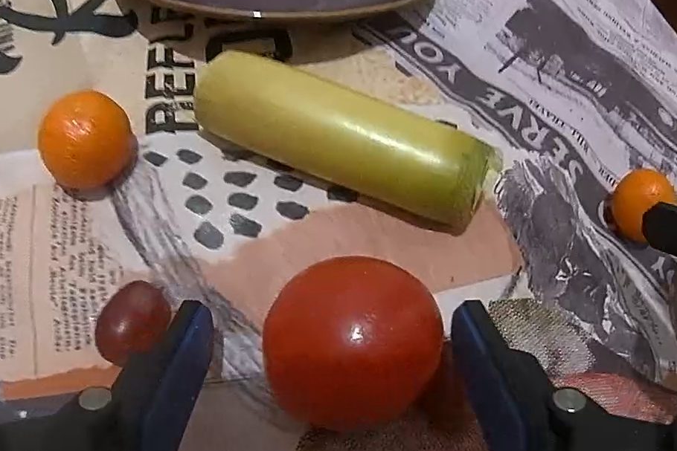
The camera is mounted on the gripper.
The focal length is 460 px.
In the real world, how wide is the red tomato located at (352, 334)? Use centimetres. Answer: 4.3
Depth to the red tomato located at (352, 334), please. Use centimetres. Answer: 9.5
